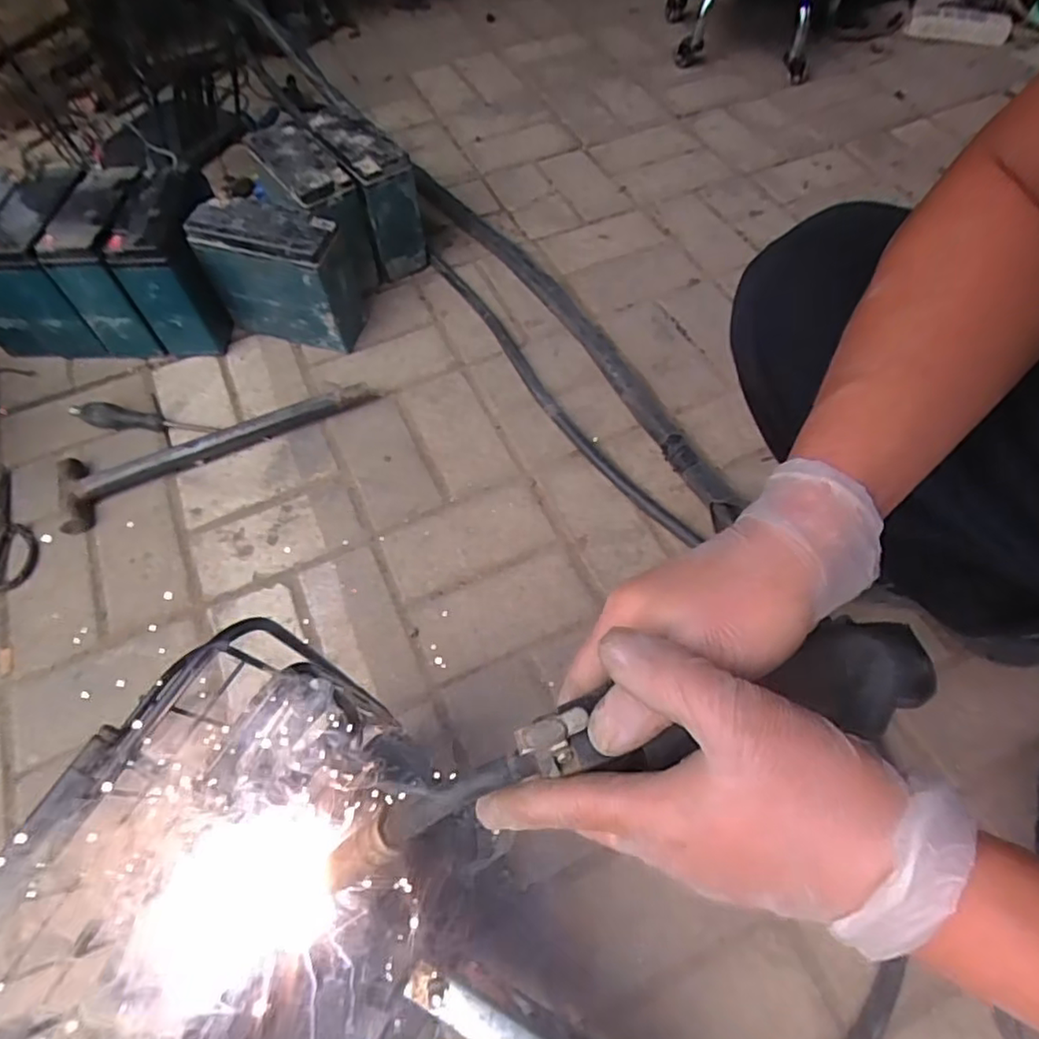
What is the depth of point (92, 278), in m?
0.789
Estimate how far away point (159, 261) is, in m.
0.781
